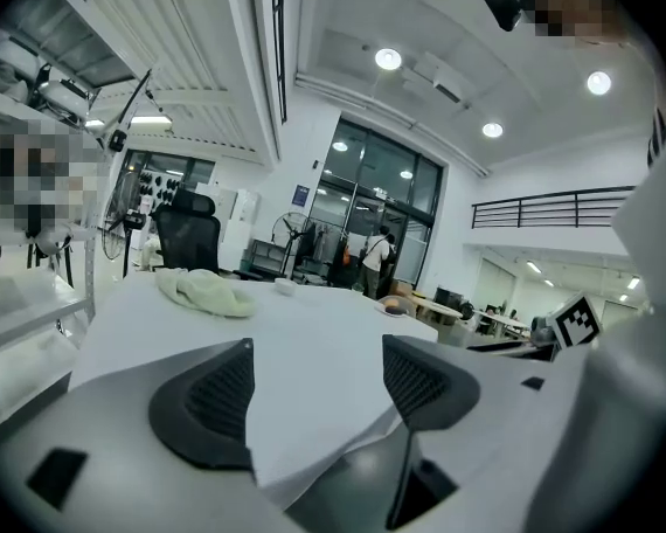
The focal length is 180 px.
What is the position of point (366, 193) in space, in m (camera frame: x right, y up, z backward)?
(0.833, 1.776, -4.089)

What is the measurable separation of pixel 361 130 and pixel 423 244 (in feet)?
11.638

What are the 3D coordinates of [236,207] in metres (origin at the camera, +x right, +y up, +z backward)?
(-1.855, 1.137, -3.004)

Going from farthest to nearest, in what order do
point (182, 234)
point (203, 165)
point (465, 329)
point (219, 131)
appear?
point (465, 329) → point (203, 165) → point (219, 131) → point (182, 234)

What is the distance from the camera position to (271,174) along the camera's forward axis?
11.004 feet

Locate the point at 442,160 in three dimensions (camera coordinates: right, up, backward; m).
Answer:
(3.193, 2.968, -4.180)

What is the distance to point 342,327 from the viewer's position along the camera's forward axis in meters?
0.565

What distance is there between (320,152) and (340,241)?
2101 mm

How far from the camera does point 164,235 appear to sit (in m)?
0.757

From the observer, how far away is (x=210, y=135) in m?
2.571

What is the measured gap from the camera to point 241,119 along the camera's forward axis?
2049mm

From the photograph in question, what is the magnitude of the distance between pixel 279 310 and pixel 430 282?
15.619ft

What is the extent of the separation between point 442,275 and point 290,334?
5108mm

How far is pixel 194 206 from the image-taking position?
96.4 centimetres

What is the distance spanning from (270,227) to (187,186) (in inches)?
98.24

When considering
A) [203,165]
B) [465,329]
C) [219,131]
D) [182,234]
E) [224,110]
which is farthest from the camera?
[465,329]

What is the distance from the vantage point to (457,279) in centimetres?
463.3

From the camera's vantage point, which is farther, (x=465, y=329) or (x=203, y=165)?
(x=465, y=329)

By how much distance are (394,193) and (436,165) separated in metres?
1.887

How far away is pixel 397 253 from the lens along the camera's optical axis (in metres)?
4.495

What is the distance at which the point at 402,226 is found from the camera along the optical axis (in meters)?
4.454

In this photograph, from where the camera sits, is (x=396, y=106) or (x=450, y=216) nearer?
(x=396, y=106)

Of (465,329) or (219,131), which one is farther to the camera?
(465,329)
